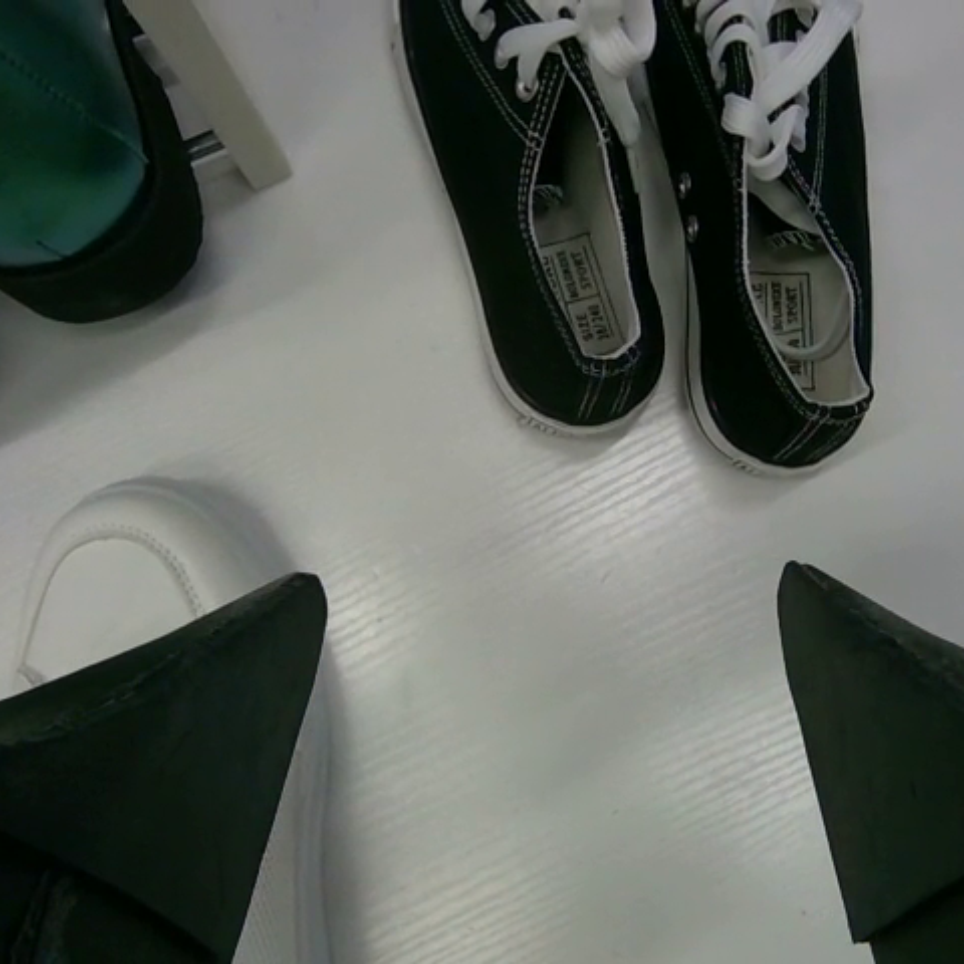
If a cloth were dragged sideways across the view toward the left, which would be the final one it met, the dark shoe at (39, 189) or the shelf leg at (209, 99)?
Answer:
The dark shoe.
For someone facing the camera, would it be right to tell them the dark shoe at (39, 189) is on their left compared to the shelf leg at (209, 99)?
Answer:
No.
